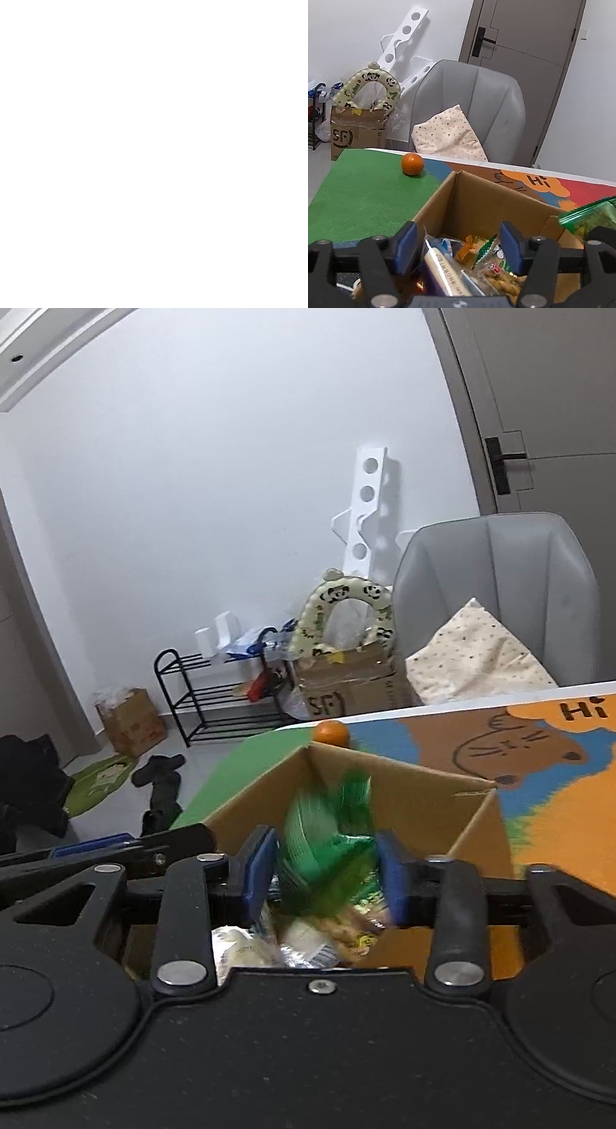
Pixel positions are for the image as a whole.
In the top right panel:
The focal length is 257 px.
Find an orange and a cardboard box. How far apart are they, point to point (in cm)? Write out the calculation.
Orange: pixel (413, 164), depth ≈ 45.4 cm
Cardboard box: pixel (489, 204), depth ≈ 30.2 cm
Offset across the image ≈ 12.8 cm
Depth offset = 45.4 - 30.2 = 15.2 cm
Distance = sqrt(offset across the image^2 + depth offset^2) = sqrt(12.8^2 + 15.2^2) = 19.9 cm
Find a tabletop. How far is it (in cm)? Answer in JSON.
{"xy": [366, 198], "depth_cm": 37.5}
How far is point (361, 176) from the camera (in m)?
0.422
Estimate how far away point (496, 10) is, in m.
1.621
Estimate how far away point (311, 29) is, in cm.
149.9
